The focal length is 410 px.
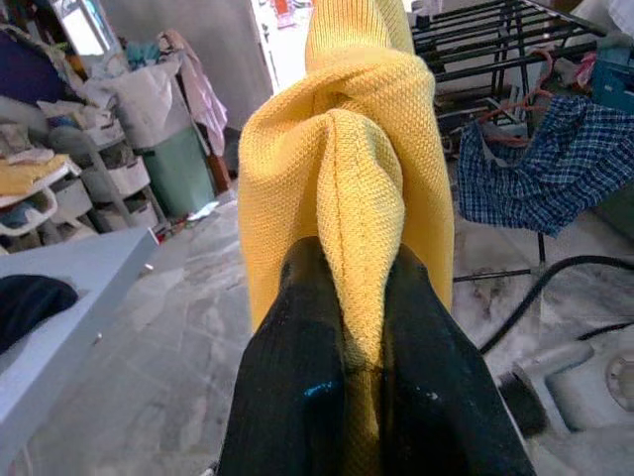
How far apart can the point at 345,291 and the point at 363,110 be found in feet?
0.14

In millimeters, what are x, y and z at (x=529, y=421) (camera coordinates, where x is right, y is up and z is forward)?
(144, -128, 278)

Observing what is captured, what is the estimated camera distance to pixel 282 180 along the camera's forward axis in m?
0.09

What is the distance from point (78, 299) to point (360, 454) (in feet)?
2.14

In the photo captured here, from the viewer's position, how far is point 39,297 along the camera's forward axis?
57.5 centimetres

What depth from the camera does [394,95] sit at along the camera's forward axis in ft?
0.28

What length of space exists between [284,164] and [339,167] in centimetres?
1.9

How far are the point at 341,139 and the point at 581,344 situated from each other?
0.965 ft

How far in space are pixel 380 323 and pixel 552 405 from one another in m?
0.27

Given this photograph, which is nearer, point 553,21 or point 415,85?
point 415,85

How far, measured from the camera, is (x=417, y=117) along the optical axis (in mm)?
88

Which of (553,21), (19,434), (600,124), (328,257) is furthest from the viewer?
(553,21)

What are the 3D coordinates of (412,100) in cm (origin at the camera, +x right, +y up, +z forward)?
(2.0, 3.0, 8.8)

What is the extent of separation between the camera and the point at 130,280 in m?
0.68

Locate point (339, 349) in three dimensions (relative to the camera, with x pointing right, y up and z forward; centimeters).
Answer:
(0.2, -1.6, 5.8)

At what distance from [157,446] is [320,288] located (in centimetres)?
133.4

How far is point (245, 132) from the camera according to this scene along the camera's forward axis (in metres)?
0.10

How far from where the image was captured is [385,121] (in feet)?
0.29

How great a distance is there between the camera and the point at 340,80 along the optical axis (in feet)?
0.29

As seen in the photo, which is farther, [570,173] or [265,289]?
[570,173]

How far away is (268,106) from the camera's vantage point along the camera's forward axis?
0.10 metres

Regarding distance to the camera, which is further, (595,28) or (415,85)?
(595,28)

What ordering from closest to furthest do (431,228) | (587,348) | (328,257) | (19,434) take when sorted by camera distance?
(328,257) < (431,228) < (587,348) < (19,434)
